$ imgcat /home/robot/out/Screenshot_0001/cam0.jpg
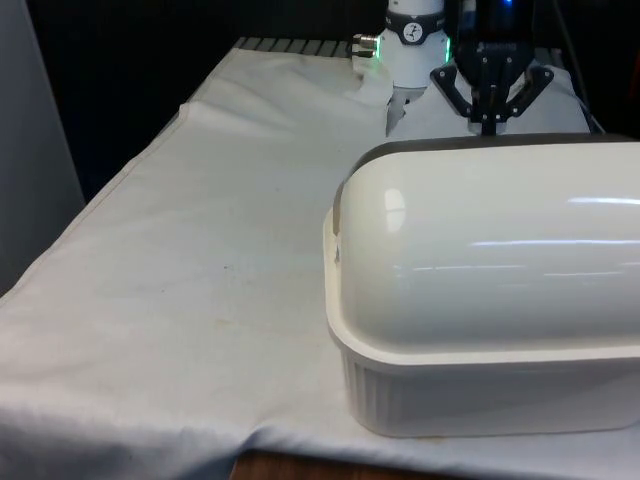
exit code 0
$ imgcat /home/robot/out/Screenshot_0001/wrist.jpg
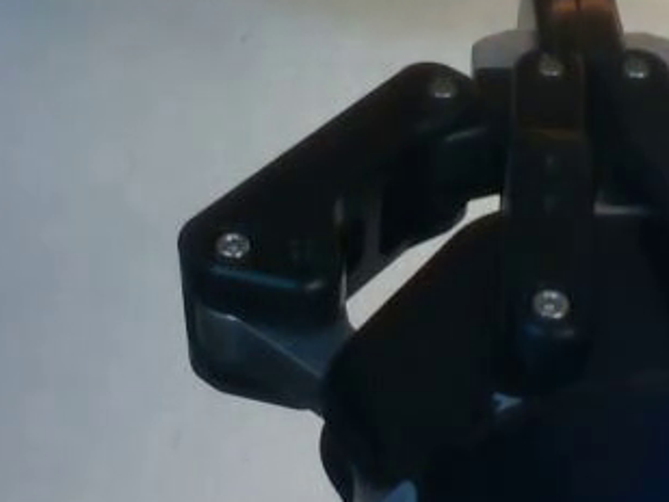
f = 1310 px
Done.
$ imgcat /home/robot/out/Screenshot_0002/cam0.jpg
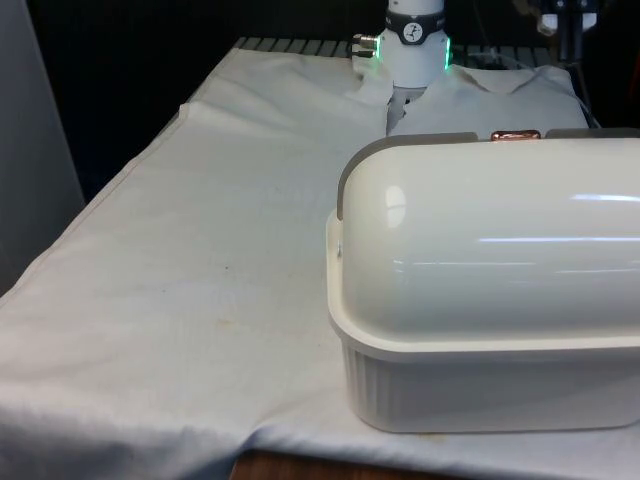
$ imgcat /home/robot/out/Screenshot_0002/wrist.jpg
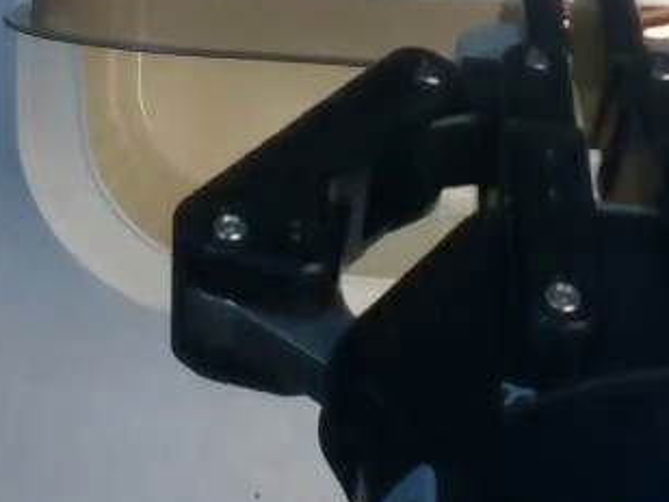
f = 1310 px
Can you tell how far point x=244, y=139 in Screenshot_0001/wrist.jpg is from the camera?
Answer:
469 mm
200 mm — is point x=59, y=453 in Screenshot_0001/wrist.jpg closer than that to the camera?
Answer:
no
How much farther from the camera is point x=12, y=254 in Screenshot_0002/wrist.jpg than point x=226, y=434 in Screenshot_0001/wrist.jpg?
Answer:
104 mm
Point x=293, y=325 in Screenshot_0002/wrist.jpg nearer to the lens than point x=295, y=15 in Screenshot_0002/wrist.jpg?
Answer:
yes
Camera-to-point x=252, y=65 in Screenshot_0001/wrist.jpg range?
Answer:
459 mm
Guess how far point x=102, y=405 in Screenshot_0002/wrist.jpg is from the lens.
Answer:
629 mm
